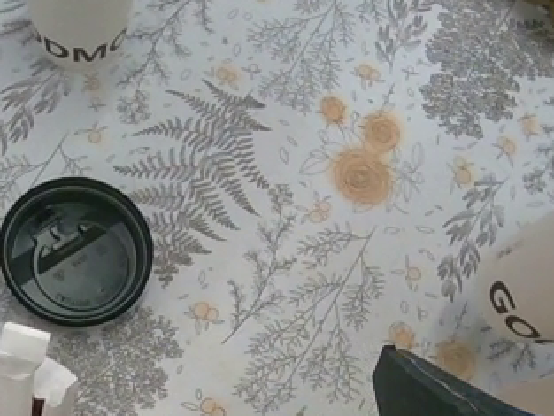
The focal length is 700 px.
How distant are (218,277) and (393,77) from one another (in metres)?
0.213

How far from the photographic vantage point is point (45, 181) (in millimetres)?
447

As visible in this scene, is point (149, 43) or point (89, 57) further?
point (149, 43)

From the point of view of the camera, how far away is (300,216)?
48.3cm

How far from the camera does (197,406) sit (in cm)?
41.3

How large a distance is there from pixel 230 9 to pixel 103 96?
12.4 cm

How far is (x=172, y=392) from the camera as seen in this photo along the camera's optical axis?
0.413 metres

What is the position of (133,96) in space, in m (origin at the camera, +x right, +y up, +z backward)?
(-0.101, 0.078, -0.488)

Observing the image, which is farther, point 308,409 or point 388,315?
point 388,315

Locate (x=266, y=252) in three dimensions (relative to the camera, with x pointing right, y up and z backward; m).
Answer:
(-0.008, -0.030, -0.466)

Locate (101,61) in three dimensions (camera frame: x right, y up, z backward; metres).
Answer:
(-0.121, 0.101, -0.480)

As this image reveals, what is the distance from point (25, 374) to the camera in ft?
0.667

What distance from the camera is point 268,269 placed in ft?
1.513

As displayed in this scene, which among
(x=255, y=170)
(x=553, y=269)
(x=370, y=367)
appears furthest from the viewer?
(x=255, y=170)

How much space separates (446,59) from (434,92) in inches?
1.34

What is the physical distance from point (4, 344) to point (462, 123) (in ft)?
1.397

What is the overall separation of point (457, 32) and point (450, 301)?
224mm

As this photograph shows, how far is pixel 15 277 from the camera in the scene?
0.398 m

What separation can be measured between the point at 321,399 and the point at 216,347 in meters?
0.073

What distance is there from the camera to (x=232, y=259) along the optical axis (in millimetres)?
458

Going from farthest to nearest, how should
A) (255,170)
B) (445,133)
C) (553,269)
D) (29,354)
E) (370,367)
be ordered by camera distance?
1. (445,133)
2. (255,170)
3. (370,367)
4. (553,269)
5. (29,354)

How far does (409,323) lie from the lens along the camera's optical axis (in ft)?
1.547

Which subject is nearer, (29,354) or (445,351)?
(29,354)
